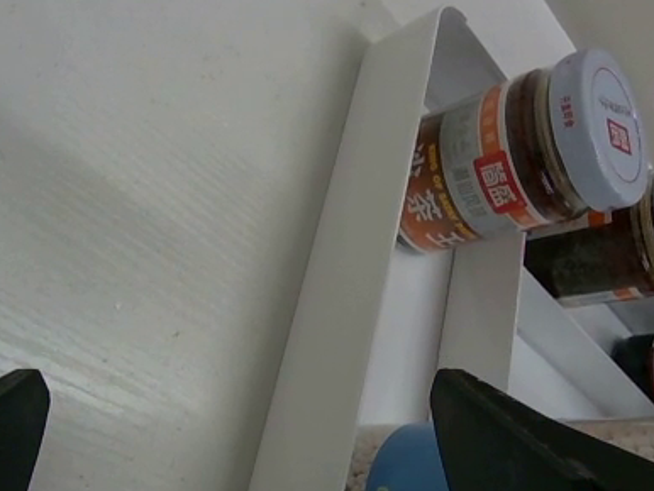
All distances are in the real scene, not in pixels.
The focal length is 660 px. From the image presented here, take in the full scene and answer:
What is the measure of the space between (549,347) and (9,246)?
301mm

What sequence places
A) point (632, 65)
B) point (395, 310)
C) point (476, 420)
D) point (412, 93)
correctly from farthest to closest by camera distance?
1. point (632, 65)
2. point (395, 310)
3. point (412, 93)
4. point (476, 420)

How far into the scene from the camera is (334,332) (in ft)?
0.755

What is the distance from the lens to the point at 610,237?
321 millimetres

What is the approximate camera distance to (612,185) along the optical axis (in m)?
0.253

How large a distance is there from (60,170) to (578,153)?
17.6cm

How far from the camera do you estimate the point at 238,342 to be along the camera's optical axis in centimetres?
23.0

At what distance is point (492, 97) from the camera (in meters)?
0.273

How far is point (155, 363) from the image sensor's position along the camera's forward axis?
0.203 m

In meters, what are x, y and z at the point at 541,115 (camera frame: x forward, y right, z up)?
(0.253, 0.077, 0.046)

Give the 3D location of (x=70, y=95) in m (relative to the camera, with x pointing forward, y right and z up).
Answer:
(0.202, -0.080, 0.046)

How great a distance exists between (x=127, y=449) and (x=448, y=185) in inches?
6.45

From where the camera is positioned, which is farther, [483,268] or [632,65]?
[632,65]

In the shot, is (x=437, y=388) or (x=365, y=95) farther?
(x=365, y=95)

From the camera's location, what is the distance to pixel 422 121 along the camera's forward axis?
11.76 inches

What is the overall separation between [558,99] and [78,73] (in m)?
0.166

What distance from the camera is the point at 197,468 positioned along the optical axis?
0.206 metres

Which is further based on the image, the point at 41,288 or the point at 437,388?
the point at 41,288

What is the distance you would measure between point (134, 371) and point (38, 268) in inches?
1.69

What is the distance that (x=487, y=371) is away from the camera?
0.960 ft

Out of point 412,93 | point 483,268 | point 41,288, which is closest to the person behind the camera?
point 41,288

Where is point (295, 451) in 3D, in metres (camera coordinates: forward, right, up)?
(0.211, -0.010, -0.067)
